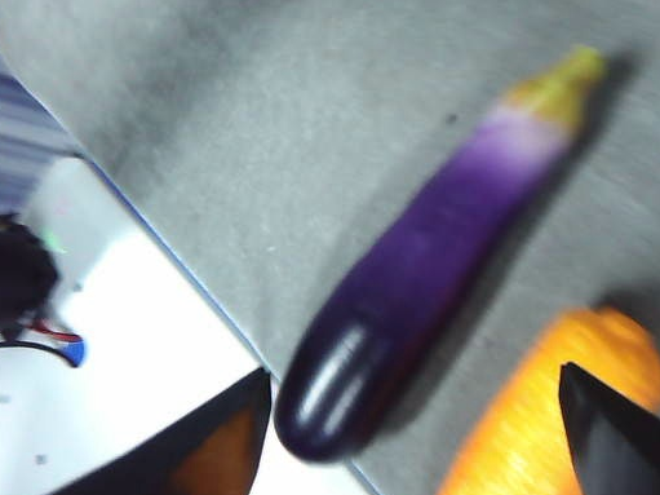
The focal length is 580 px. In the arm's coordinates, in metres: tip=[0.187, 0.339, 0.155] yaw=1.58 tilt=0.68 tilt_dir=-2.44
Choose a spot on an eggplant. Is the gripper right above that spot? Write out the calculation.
Eggplant: pixel (366, 343)
Where the gripper would land: (530, 361)
Error right in the image ≈ -0.064 m
Error up in the image ≈ 0.005 m
Image right, in the arm's axes = (cos(yaw), sin(yaw)) = (cos(1.58), sin(1.58)) = (-0.009, 1.000)
Image up, in the arm's axes = (-sin(yaw), cos(yaw)) = (-1.000, -0.009)
Move = error right * image right + error up * image up = -0.064 * (-0.009, 1.000) + 0.005 * (-1.000, -0.009) = (-0.004, -0.064) m
Target = tip + move = (0.187, 0.339) + (-0.004, -0.064) = (0.183, 0.275) m
Length of the move = sqrt((-0.004)^2 + (-0.064)^2) = 0.064 m
Lined up (within 0.02 m)? 0.064 >= 0.02, so no
